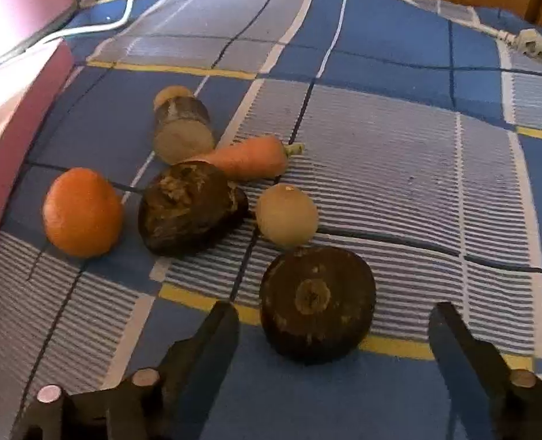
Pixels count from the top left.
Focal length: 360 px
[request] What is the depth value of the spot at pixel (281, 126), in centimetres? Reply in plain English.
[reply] The estimated depth of the spot at pixel (281, 126) from the camera is 19.6 centimetres.
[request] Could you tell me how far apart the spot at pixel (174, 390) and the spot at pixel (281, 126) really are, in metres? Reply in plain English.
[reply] The straight-line distance between the spot at pixel (174, 390) and the spot at pixel (281, 126) is 0.156 metres.
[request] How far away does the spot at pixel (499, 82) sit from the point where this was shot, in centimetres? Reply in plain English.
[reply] The distance from the camera to the spot at pixel (499, 82) is 19.1 centimetres.
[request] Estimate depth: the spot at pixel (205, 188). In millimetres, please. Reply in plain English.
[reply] From where the picture was taken, the spot at pixel (205, 188) is about 144 millimetres away.
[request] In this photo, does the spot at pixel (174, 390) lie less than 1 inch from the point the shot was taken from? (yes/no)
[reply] No
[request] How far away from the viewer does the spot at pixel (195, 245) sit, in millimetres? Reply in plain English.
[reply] Measured from the camera, the spot at pixel (195, 245) is 143 millimetres away.
